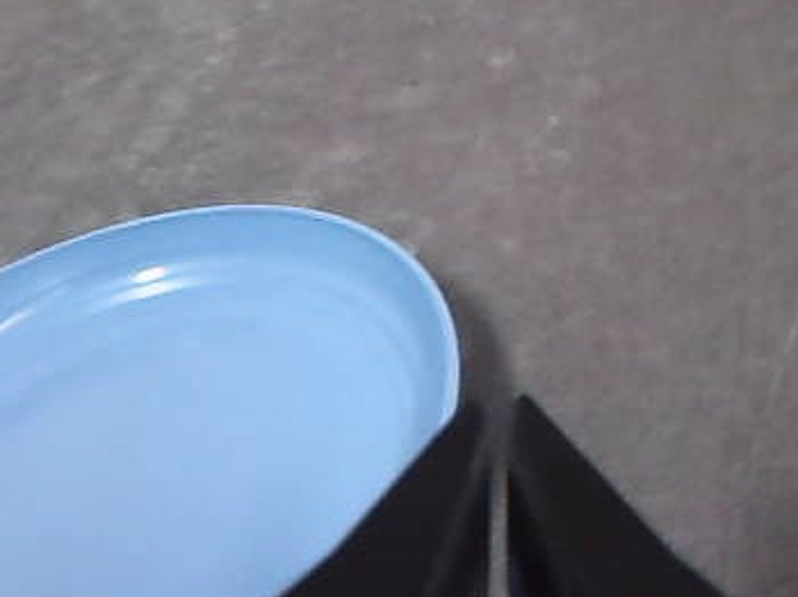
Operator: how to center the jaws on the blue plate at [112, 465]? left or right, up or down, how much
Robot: About 10.8cm left and 10.7cm down.
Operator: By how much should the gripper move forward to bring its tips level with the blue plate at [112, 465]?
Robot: Around 13.9cm to go.
